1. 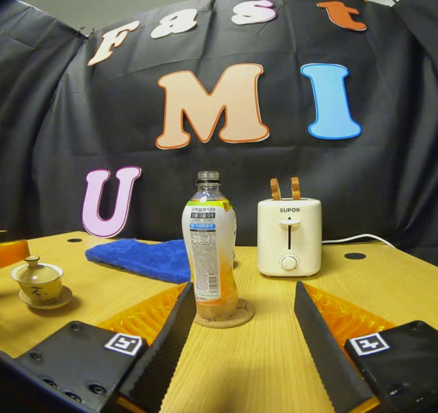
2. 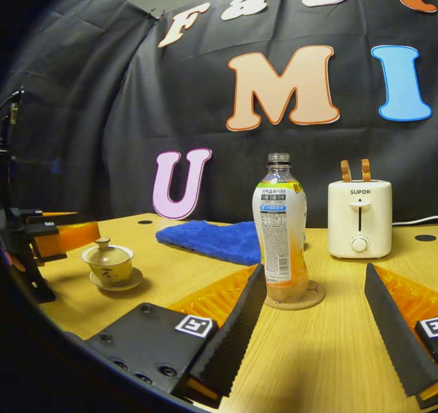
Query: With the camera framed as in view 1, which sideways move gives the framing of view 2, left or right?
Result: Left.
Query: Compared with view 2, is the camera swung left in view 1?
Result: No.
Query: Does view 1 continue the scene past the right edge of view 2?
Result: Yes.
